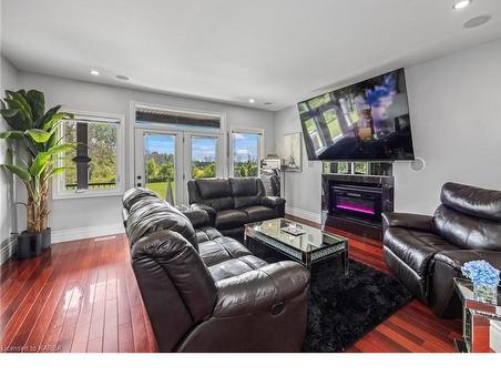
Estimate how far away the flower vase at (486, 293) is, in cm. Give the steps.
Opposite edges: (474, 294), (497, 294)
Actual span ≈ 13.6 cm
Apparent span = 497 − 474 = 23 px
Focal length ≈ 230 px
Depth = focal length × actual span ÷ apparent span = 230 × 13.6 ÷ 23 = 136.0 cm
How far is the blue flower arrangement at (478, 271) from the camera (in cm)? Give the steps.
Opposite edges: (460, 269), (500, 274)
Actual span ≈ 23.4 cm
Apparent span = √((500 − 460)² + (274 − 269)²) = 40 px
Depth = focal length × actual span ÷ apparent span = 230 × 23.4 ÷ 40 = 134.6 cm
